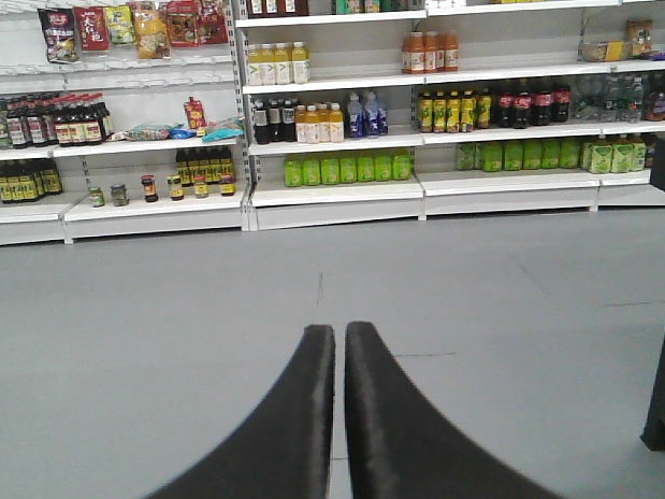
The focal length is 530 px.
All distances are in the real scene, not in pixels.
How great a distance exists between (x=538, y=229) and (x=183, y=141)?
1.783m

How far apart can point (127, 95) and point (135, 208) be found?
62.6 cm

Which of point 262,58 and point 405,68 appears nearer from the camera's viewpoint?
point 262,58

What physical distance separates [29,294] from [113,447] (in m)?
1.126

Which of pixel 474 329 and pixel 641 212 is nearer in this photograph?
pixel 474 329

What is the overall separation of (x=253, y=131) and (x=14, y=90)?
126.0cm

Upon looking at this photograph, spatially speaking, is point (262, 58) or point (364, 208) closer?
point (262, 58)

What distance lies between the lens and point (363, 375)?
94 mm

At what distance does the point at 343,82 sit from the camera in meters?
2.530

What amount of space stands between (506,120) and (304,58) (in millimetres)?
1070

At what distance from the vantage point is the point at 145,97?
2835mm

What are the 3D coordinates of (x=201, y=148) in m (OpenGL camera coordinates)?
(-0.703, 0.539, -2.843)

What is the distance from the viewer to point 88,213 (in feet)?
8.826

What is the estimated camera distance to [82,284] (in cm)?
230.5

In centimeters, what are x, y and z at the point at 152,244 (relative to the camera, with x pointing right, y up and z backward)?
(-89.7, 2.5, -265.8)

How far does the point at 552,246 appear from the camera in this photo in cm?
237.1

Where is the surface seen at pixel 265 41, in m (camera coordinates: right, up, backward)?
(-0.346, 1.082, -2.739)

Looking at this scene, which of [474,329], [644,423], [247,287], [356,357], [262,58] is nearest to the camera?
[356,357]

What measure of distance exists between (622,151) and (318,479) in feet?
10.036

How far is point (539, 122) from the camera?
8.879 ft

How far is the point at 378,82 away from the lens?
99.46 inches

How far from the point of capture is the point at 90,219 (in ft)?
8.769

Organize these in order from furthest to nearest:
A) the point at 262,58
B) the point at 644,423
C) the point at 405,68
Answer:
the point at 405,68 → the point at 262,58 → the point at 644,423
